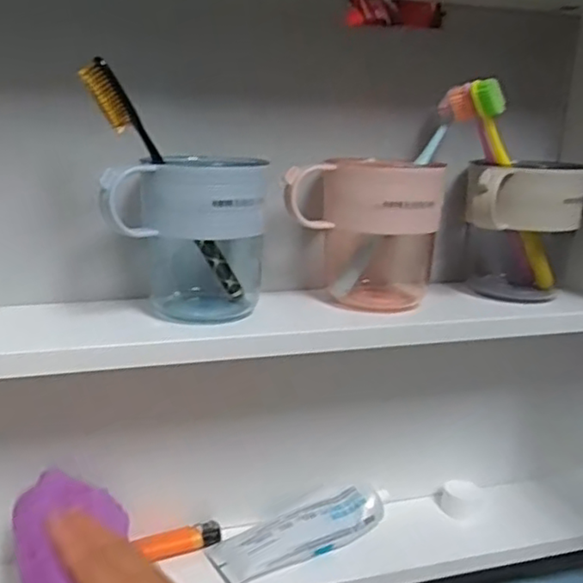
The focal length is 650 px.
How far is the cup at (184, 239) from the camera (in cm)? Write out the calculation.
Edges: (99, 201), (265, 201)
True size across the line of sight ≈ 11.1 cm
Apparent size = 265 - 99 = 166 px
Distance = focal length · true size / apparent size = 650 · 11.1 / 166 = 43.5 cm
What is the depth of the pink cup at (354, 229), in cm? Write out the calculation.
Edges: (285, 204), (443, 204)
True size across the line of sight ≈ 11.6 cm
Apparent size = 443 - 285 = 158 px
Distance = focal length · true size / apparent size = 650 · 11.6 / 158 = 47.7 cm
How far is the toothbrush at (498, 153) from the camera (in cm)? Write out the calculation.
Edges: (481, 78), (541, 291)
True size across the line of sight ≈ 16.6 cm
Apparent size = √((541 - 481)² + (291 - 78)²) = 221 px
Distance = focal length · true size / apparent size = 650 · 16.6 / 221 = 48.8 cm
